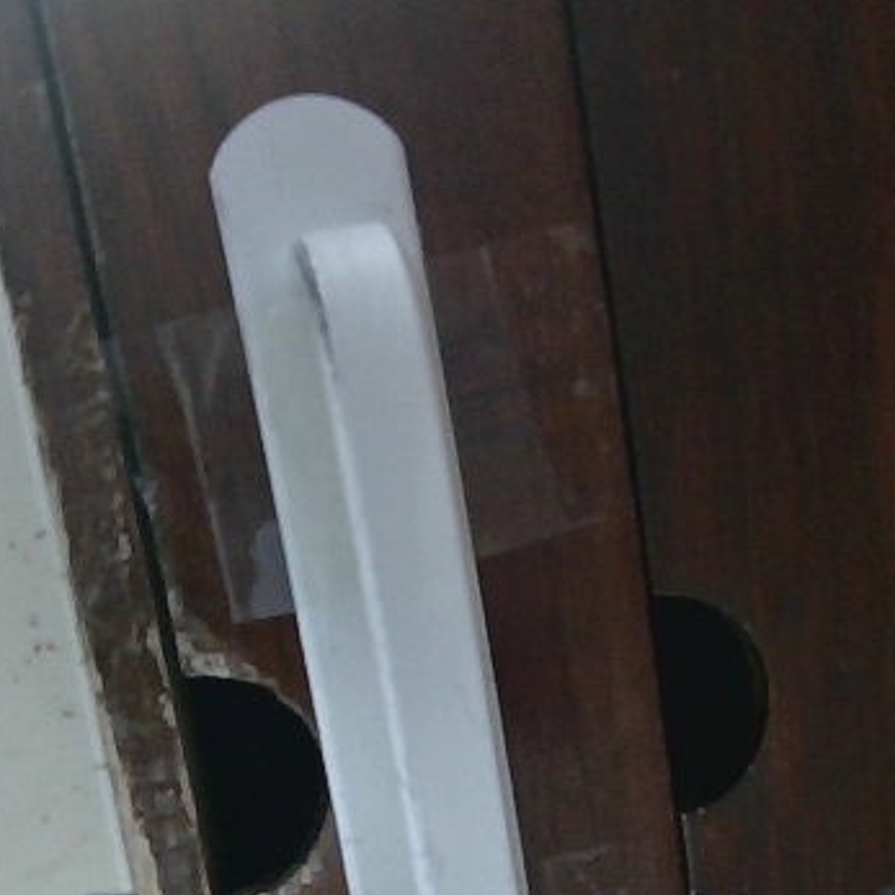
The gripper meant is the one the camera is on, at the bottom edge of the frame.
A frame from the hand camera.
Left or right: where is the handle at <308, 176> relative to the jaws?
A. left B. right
A
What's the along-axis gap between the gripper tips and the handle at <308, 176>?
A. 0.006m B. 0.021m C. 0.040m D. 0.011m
C
